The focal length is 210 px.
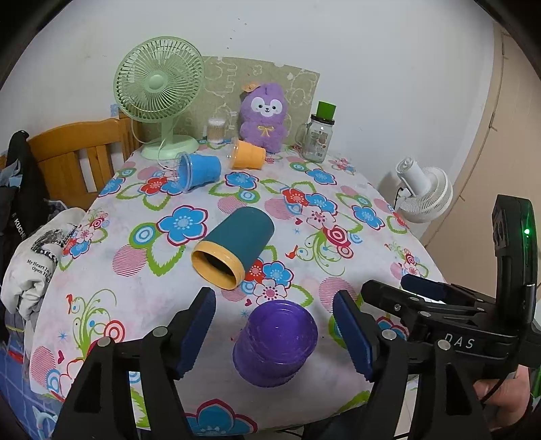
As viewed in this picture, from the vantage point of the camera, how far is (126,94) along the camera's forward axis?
11.61 inches

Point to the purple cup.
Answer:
[276, 342]

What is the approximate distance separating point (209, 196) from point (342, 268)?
0.27 meters

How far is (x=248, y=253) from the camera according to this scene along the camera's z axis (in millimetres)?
233

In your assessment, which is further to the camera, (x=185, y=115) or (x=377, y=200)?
(x=185, y=115)

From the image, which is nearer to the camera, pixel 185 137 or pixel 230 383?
pixel 230 383

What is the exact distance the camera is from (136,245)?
0.26 meters

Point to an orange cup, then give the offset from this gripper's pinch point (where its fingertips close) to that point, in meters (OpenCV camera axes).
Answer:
(246, 156), offset (-0.057, -0.214, 0.311)

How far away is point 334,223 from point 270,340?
0.944ft

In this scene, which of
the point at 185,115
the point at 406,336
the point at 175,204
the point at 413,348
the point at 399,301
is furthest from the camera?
the point at 185,115

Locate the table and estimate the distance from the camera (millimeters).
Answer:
(135,298), 202 millimeters

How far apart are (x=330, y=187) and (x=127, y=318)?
0.48 meters

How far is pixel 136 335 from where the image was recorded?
0.560ft

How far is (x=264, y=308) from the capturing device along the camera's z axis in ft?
0.48

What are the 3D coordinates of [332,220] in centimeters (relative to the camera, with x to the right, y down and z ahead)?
(11.4, -2.9, 38.4)

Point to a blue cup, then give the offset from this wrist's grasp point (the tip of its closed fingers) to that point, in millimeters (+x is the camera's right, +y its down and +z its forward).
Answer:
(200, 171), offset (-134, -155, 225)

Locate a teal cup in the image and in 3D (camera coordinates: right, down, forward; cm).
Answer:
(233,246), at (-4.1, 1.2, 22.1)

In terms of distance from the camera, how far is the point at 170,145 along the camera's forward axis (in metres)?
0.49

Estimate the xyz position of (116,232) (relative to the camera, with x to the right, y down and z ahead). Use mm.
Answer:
(-252, -5, 266)

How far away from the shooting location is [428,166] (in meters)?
0.84

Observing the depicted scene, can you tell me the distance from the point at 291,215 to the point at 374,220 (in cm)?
19.4

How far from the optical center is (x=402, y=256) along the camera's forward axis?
1.133 feet
